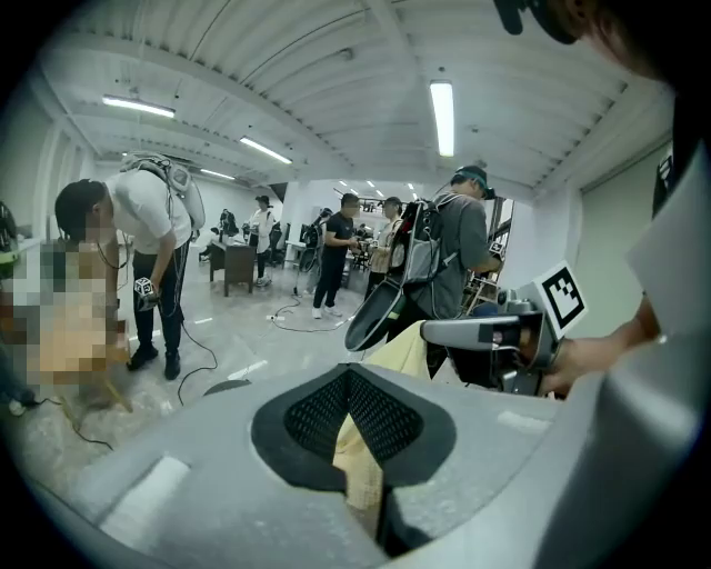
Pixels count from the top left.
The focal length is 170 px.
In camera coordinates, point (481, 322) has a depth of 14 centimeters.
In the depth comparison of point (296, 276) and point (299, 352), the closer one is point (299, 352).
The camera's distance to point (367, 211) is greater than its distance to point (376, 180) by 152 centimeters.
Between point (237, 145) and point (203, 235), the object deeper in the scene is point (203, 235).
